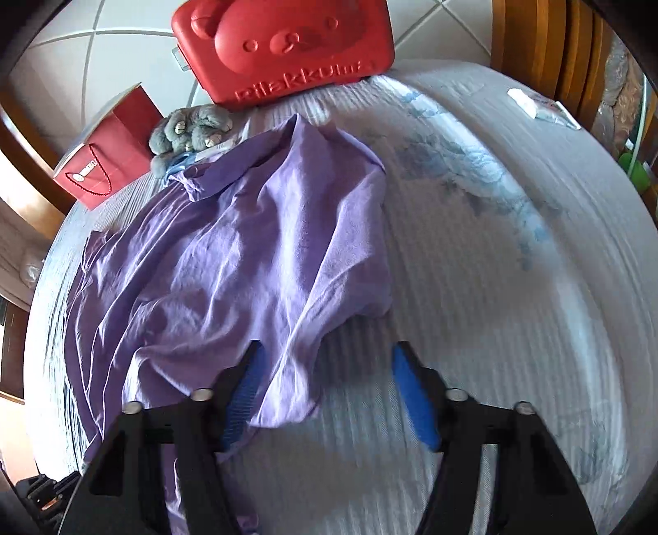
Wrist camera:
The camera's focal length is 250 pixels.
The depth of the spot at <272, 187> is 19.6 cm.
Relative to the camera, the purple garment at <246, 255> sits at a depth of 18.4 cm.
Of the striped bed at <513, 268> and the spot at <450, 159>, the camera is farther from the spot at <450, 159>.
The range from the camera to the spot at <234, 163> is 20.8 cm.
When the spot at <408, 106> and the spot at <336, 272> are compared by distance to the camera, the closer is the spot at <336, 272>.
The distance of the spot at <160, 401> from the striped bed at <513, 268> is about 27.7 cm.
The distance between the camera and the spot at <160, 401> comes out to 14.0 cm.
Judging by eye, the spot at <476, 233> is 16.6 cm from the camera.
